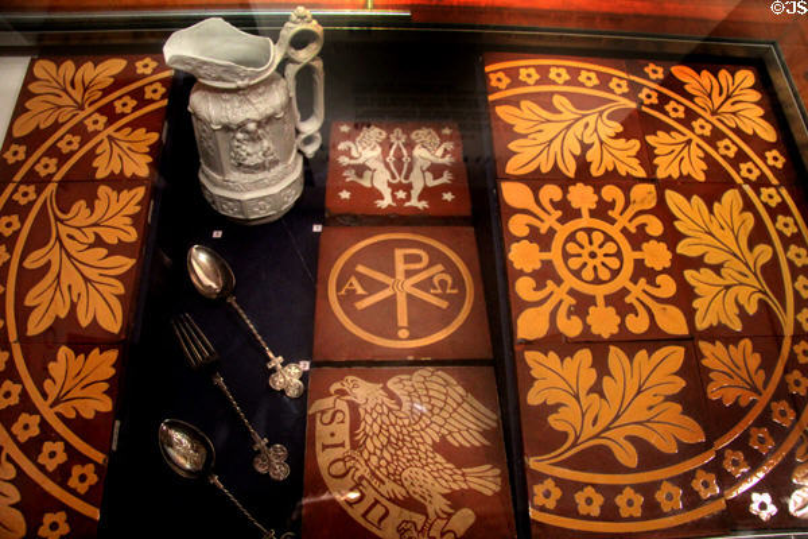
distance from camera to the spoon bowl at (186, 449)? The depth is 61.1cm.
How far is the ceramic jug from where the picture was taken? Estimated at 65.9cm.
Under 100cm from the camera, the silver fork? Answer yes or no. Yes
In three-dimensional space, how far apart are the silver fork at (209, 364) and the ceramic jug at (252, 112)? About 23.7cm apart.
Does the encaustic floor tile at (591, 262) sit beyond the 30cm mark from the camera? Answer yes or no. Yes
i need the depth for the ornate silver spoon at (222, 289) The ornate silver spoon at (222, 289) sits about 71.4cm away.
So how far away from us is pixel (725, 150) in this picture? Roughly 72.3cm.
